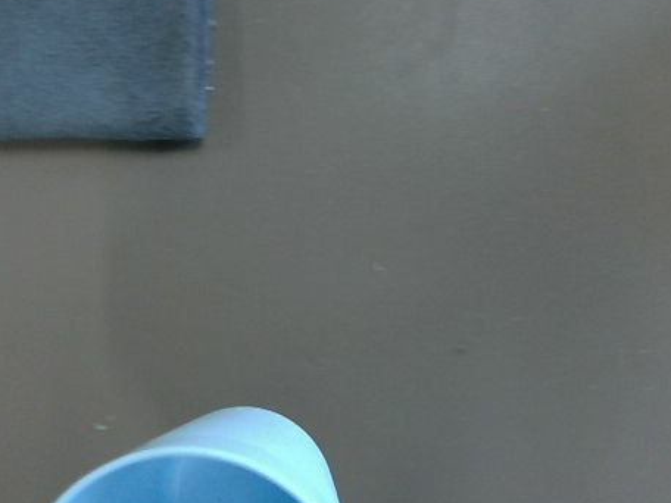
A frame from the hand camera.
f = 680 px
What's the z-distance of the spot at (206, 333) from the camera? Roughly 275mm.
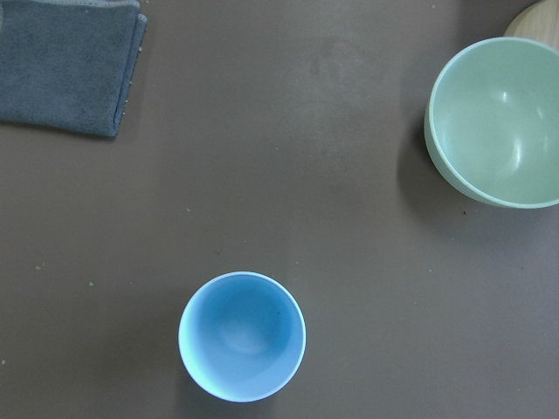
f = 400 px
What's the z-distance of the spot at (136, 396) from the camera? Roughly 316mm.
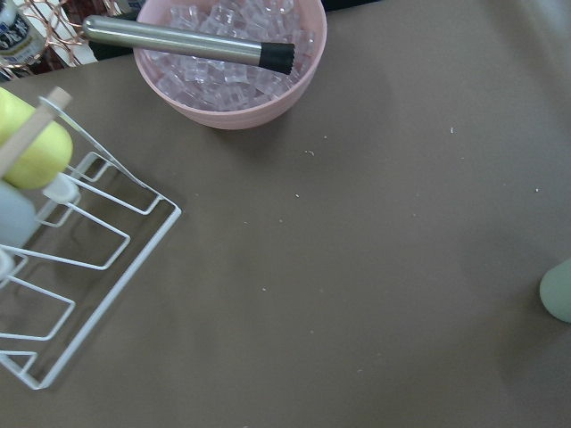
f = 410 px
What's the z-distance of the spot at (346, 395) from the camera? Roughly 406mm.
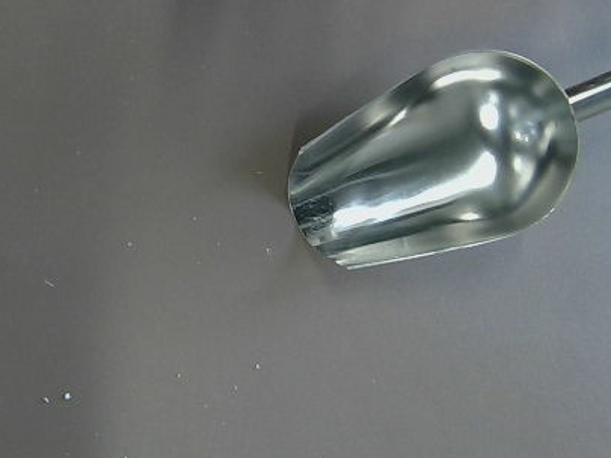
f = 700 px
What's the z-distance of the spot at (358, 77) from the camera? Roughly 393mm.
